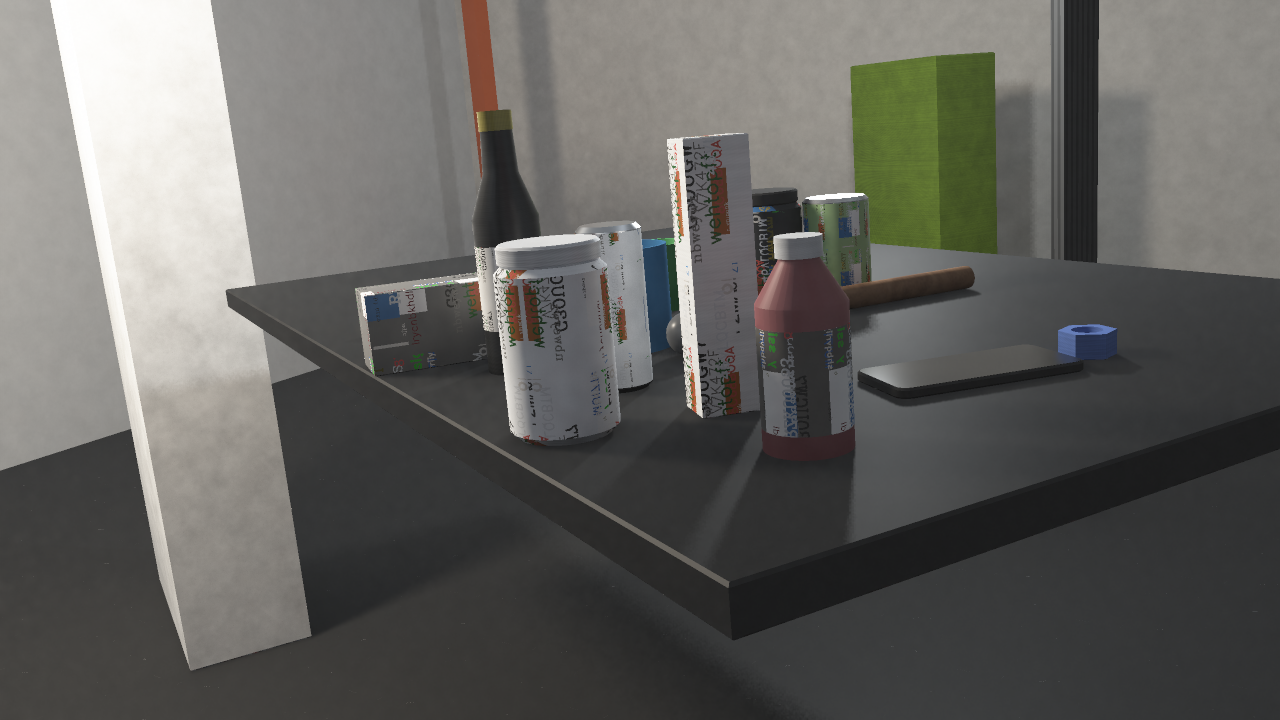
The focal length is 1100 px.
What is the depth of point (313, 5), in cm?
445.2
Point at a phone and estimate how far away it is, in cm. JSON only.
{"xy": [968, 371], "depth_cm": 82.9}
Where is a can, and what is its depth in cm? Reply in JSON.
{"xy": [842, 234], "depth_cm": 121.7}
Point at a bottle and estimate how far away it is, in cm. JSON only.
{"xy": [804, 355], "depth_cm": 66.5}
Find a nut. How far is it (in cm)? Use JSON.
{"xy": [1088, 341], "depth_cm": 86.3}
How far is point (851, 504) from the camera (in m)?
0.600
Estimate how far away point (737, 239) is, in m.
0.772
